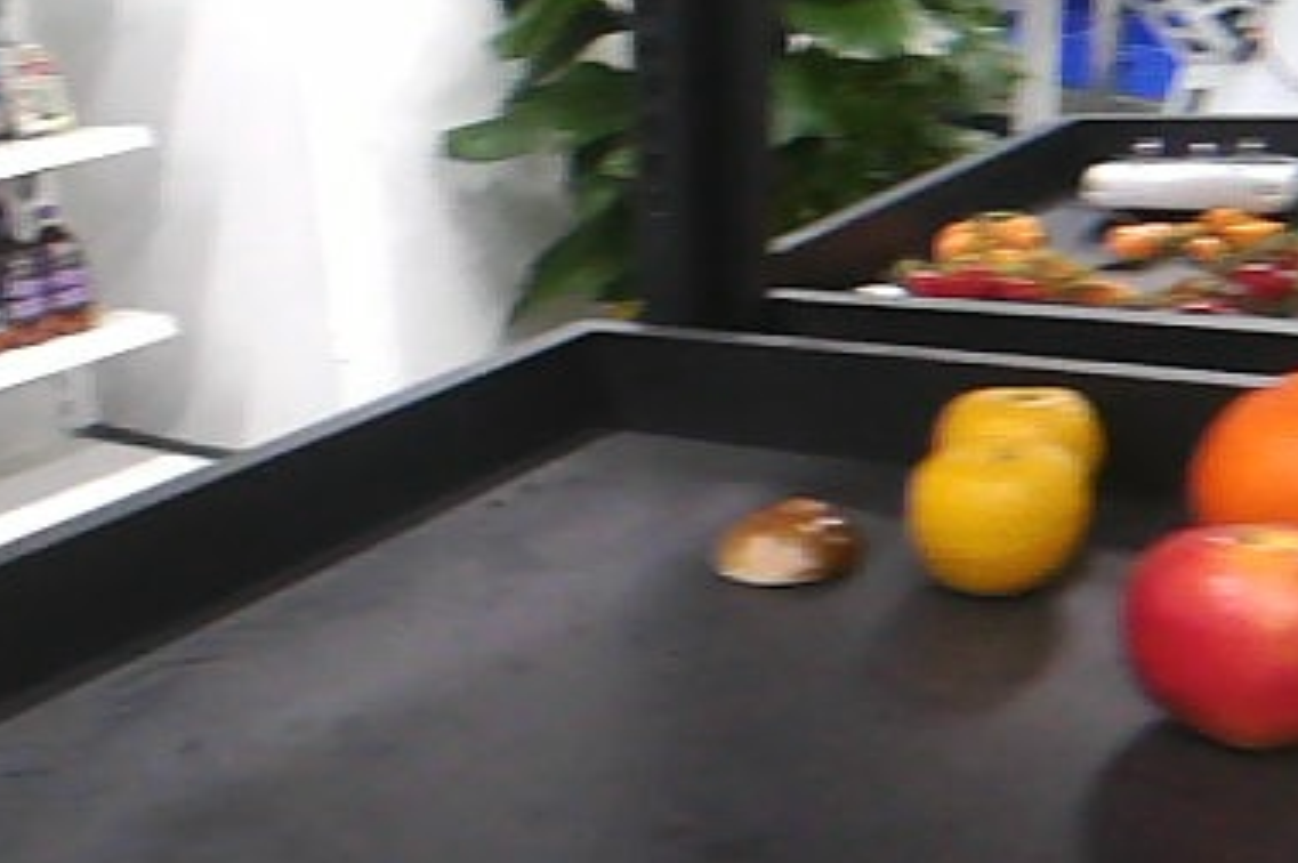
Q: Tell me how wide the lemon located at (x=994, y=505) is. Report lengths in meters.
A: ~0.087 meters.
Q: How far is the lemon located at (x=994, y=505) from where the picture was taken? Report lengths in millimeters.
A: ~816 millimeters.
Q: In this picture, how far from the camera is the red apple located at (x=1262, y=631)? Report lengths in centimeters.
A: ~64.4 centimeters.
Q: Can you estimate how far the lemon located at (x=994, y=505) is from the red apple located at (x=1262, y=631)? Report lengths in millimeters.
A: ~188 millimeters.
